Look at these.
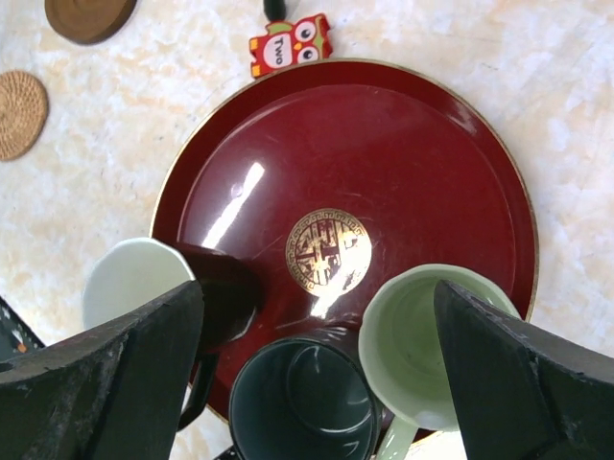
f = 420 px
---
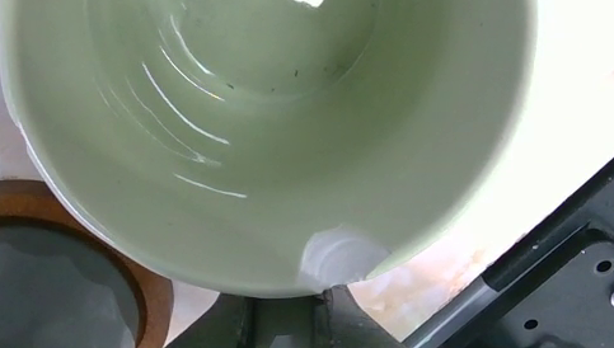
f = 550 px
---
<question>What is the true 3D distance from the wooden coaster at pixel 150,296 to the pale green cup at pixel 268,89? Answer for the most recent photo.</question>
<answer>~10.3cm</answer>
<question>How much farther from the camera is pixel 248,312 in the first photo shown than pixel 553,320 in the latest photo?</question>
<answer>7.1cm</answer>
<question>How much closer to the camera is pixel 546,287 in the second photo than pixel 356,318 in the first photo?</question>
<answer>7.8cm</answer>
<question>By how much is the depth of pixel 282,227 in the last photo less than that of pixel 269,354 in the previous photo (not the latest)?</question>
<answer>13.0cm</answer>
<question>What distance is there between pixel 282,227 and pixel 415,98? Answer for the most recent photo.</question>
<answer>~4.5cm</answer>
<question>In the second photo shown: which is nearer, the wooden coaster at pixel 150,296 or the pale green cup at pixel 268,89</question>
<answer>the pale green cup</answer>
